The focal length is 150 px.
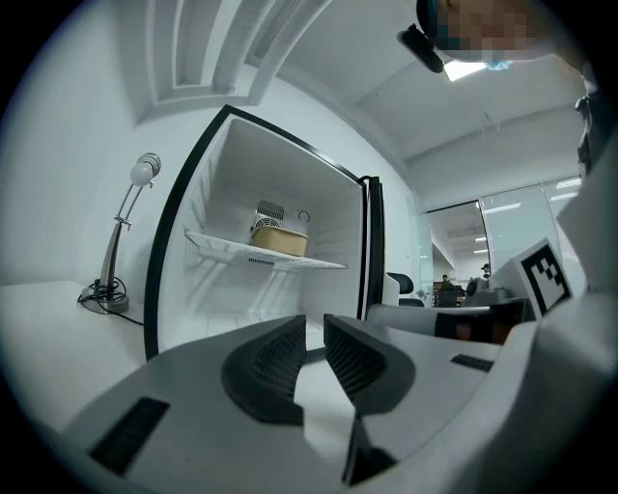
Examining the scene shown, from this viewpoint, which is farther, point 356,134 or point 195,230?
point 356,134

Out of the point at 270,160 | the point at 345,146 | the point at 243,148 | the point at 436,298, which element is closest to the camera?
the point at 243,148

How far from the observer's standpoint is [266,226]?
0.917 ft

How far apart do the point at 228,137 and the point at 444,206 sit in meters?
2.76

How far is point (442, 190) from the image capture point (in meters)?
1.81

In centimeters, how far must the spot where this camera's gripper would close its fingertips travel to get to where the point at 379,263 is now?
27.8

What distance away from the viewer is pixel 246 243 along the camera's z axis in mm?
403

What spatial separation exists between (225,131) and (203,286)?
362mm

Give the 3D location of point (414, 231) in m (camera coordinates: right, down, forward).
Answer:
(1.398, -0.202, 1.725)

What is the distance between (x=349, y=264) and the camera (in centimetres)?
37.7

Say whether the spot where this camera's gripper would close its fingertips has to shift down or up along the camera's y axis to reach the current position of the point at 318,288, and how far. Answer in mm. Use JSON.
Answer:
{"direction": "down", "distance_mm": 82}

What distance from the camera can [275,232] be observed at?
279 millimetres

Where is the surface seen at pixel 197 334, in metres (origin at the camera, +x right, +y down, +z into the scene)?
(-0.221, 0.172, 0.214)

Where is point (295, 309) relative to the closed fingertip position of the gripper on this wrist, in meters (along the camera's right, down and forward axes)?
(-0.059, 0.160, 0.354)

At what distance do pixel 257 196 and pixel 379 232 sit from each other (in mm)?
379

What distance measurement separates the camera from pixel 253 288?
0.40 meters

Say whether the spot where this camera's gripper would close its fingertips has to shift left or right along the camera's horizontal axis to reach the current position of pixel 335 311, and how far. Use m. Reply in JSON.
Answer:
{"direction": "right", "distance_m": 0.058}

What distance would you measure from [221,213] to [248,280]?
20.6 centimetres

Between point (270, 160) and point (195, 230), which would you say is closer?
point (195, 230)

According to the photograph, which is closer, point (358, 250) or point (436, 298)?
point (358, 250)

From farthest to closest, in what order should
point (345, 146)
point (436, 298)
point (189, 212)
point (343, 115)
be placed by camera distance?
point (436, 298)
point (343, 115)
point (345, 146)
point (189, 212)

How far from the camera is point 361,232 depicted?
37.4cm

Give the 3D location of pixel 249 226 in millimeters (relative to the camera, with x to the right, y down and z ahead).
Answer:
(-184, -59, 413)

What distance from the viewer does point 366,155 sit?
1280 millimetres

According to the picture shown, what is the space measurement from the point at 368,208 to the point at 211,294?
0.48 meters

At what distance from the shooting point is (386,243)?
1192mm

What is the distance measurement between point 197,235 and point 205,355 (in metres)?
0.22
